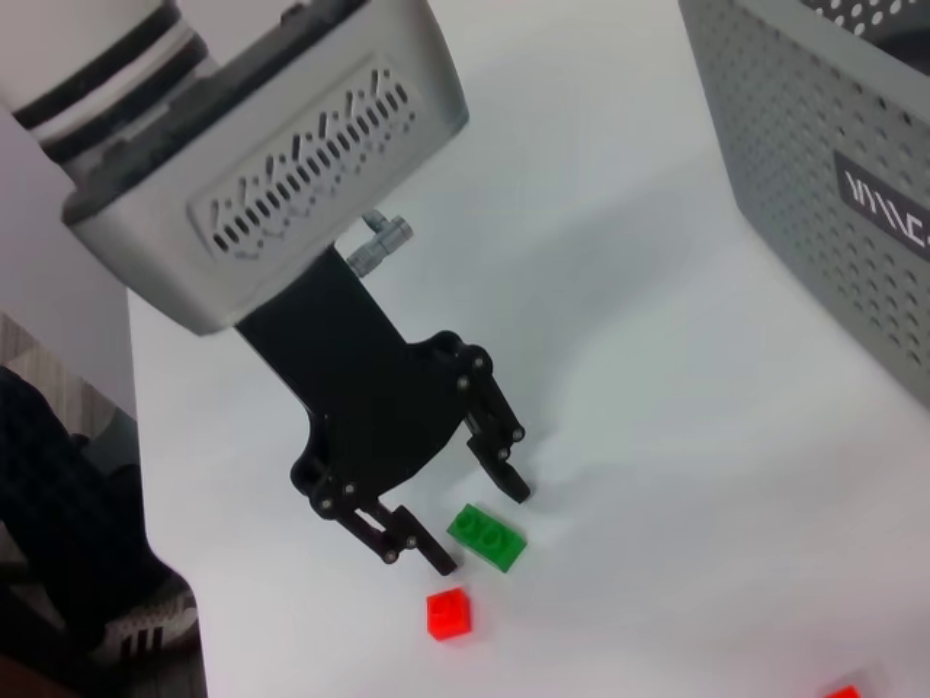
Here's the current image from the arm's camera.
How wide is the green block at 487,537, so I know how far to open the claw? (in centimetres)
about 1.8 centimetres
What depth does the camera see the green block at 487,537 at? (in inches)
about 14.6 inches
